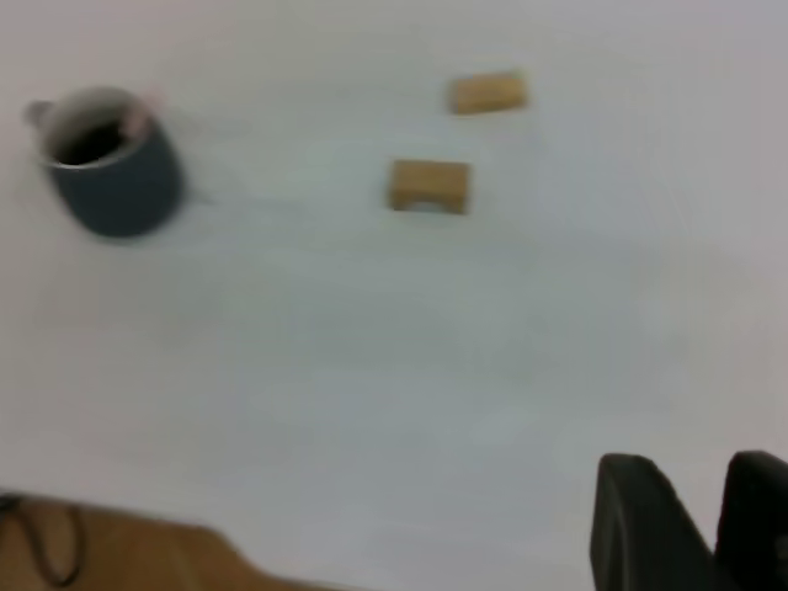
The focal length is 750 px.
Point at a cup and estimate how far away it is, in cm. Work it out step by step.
Location: (117, 185)
Endpoints: (54, 185), (164, 130)
Apparent size = √((164 − 54)² + (185 − 130)²) = 123 px
Physical size ≈ 8.7 cm
Depth = focal length × physical size ÷ apparent size = 750 × 8.7 ÷ 123 = 53.0 cm
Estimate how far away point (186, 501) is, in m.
0.486
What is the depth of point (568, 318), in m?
0.542
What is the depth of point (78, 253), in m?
0.579
